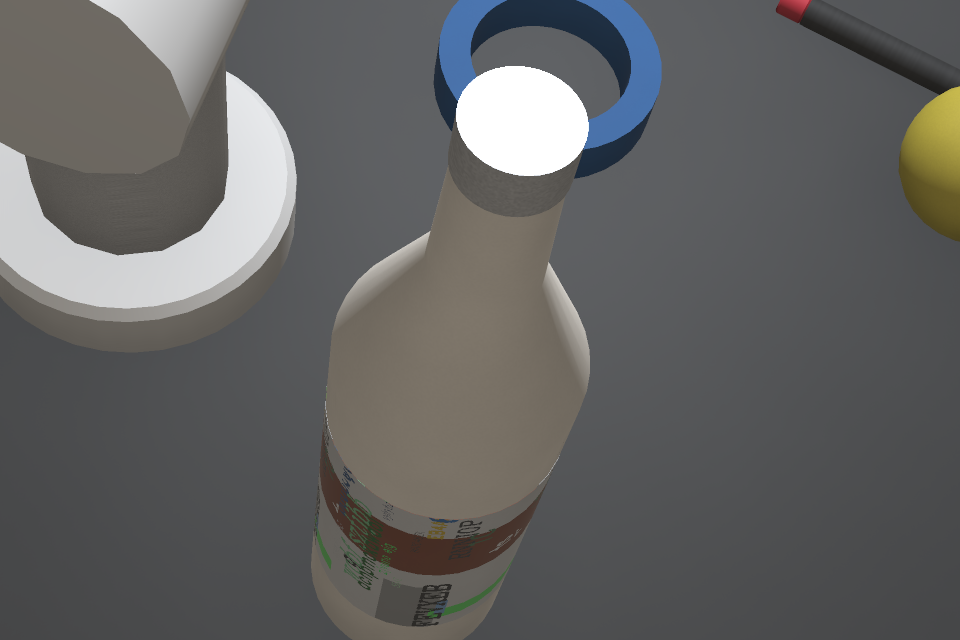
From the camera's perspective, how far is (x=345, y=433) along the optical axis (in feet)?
1.432

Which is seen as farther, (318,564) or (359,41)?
(359,41)

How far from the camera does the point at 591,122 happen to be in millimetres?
683

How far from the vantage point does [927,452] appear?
0.652m

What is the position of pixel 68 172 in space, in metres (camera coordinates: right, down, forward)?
(-0.154, -0.055, 0.560)

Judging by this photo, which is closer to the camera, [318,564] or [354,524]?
[354,524]

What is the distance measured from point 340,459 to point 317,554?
111 mm

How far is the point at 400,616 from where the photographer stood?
53.5cm

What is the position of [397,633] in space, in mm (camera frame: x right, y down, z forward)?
(-31, 116, 554)

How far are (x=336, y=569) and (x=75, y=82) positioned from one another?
0.623ft

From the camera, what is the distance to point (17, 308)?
617 millimetres

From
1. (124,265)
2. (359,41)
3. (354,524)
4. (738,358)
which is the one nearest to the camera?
(354,524)

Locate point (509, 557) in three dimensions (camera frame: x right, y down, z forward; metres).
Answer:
(0.010, 0.083, 0.521)

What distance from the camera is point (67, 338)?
0.617 meters

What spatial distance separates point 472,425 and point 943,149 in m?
0.345

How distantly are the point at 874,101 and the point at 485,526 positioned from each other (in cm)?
38.2

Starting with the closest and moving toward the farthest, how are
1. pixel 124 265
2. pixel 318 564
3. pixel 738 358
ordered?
pixel 318 564, pixel 124 265, pixel 738 358

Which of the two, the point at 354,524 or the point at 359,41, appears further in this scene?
the point at 359,41

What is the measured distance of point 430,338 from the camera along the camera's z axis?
39.2cm

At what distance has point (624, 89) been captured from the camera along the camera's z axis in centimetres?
71.2

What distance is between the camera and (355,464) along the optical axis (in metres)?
0.444

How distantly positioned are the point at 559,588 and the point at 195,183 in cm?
21.6

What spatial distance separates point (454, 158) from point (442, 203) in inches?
0.89
